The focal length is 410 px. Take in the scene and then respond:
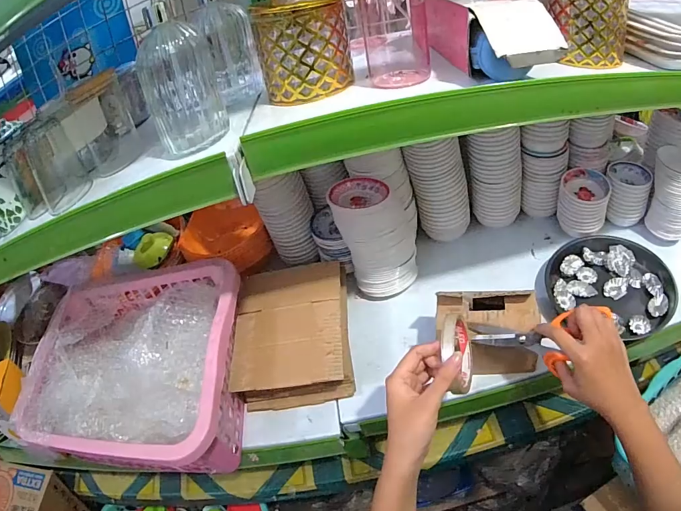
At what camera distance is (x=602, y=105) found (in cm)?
33.1

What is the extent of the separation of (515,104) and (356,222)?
11.78 inches

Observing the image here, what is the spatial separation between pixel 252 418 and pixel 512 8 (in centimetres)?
60.5

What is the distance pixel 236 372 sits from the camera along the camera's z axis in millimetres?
531

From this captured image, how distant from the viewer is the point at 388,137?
36.7 cm

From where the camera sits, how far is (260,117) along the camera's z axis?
0.403 metres

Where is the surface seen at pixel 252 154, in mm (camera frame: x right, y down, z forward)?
(-85, -91, 368)

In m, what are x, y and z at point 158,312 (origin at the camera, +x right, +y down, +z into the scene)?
(-0.255, 0.078, 0.523)

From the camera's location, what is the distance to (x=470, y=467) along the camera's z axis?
75.5cm

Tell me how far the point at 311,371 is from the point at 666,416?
0.535m

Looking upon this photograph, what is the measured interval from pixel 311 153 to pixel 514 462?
760mm

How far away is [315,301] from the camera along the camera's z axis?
0.592m

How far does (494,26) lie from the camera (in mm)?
302

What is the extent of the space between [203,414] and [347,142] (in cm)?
33.0

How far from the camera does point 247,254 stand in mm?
699

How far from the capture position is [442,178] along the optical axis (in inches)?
24.54

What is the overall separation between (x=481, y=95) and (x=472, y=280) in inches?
14.05

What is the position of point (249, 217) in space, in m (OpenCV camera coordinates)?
(-0.185, -0.073, 0.809)
